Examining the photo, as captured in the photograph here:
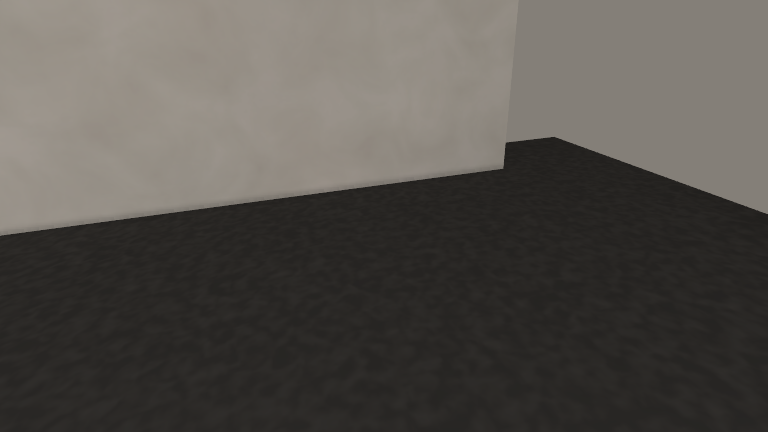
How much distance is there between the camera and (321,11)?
1721 mm

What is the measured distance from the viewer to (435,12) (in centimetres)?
184.0

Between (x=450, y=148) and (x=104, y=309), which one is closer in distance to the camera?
(x=104, y=309)

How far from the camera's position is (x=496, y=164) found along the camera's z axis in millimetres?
2262

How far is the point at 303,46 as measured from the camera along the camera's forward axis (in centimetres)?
176.0

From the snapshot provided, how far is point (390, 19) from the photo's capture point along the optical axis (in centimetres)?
180.4

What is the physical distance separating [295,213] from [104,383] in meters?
1.01

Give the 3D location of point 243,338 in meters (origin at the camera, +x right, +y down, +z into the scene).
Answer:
(-0.395, 0.344, 1.095)

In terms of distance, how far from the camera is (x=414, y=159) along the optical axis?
6.960ft

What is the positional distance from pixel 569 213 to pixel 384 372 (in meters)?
1.18

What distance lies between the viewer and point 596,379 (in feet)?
3.01

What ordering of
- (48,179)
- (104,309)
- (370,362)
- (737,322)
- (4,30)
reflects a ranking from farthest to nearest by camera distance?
(48,179) → (4,30) → (104,309) → (737,322) → (370,362)

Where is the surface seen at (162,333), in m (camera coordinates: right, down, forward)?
(-0.642, 0.340, 1.129)

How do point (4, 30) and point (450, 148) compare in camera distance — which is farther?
point (450, 148)

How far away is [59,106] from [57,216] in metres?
0.51

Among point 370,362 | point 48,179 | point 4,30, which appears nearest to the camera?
point 370,362

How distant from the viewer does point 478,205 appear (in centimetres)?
183.4

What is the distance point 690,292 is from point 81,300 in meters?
1.94

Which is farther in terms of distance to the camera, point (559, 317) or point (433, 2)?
point (433, 2)

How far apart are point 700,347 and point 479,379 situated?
0.58m

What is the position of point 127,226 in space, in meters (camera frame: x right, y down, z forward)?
(-1.182, 0.048, 1.796)

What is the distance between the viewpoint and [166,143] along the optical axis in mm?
1784

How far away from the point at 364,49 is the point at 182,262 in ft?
4.01
